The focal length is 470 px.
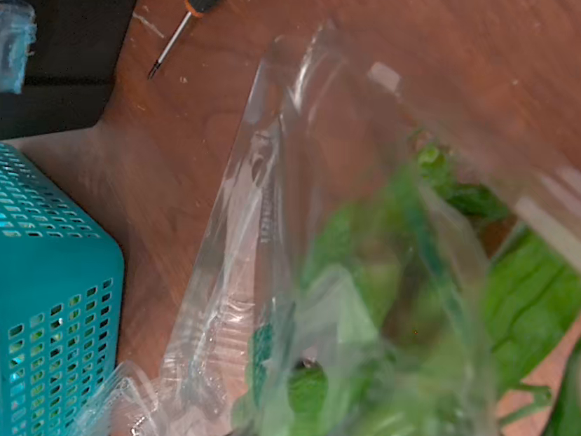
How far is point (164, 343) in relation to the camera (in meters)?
0.30

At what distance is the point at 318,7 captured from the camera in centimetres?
19.3

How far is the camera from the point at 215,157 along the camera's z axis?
0.24m

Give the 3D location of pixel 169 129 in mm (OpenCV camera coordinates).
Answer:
(-68, -45, 262)

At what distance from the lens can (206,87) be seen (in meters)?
0.24

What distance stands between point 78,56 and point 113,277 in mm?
127

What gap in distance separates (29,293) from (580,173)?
0.830 ft

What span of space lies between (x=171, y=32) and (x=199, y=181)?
0.237 ft

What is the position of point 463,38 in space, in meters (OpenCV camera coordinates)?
(0.053, -0.052, 0.162)

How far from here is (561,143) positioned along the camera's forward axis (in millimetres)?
149

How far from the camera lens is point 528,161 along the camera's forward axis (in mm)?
154

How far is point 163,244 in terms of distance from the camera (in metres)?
0.28

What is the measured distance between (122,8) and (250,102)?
95mm

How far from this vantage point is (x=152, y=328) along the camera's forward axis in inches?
12.10

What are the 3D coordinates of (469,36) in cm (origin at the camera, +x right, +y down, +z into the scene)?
(5.5, -5.2, 16.1)

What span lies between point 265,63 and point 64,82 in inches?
4.82

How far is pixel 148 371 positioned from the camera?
320mm
